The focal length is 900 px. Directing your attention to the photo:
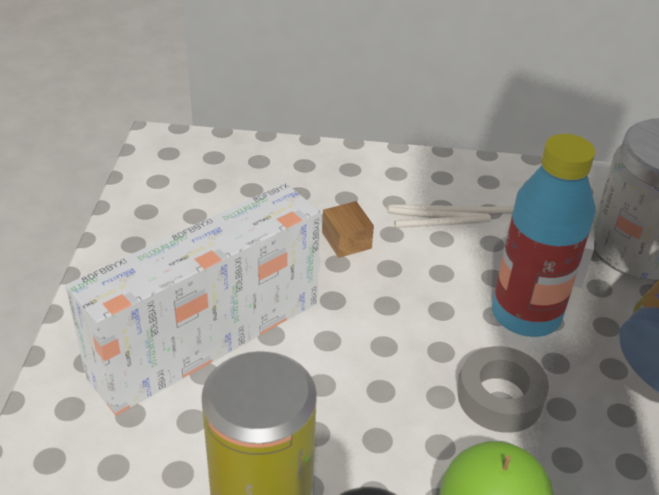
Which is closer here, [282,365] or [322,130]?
[282,365]

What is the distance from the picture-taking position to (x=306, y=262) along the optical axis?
1.980ft

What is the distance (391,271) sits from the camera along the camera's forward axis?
0.667 metres

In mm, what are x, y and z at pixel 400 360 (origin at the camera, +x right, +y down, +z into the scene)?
(48, 76, 603)

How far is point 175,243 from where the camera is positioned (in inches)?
21.78

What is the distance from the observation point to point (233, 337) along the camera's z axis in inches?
23.48

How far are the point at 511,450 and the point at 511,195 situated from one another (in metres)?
0.299

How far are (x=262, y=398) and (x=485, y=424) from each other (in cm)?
20.5

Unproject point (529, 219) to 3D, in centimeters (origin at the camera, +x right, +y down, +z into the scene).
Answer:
(12.5, -1.7, 56.4)

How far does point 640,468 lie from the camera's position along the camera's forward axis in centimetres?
54.7

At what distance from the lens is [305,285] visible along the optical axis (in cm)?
61.7

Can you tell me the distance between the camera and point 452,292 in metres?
0.653

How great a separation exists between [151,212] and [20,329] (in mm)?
851

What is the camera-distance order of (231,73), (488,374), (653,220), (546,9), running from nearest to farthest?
(488,374) → (653,220) → (546,9) → (231,73)

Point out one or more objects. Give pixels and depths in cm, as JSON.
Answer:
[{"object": "bottle", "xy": [546, 239], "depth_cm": 56.5}]

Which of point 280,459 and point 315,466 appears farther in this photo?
point 315,466

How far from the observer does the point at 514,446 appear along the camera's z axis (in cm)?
49.3

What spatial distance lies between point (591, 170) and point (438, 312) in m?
0.226
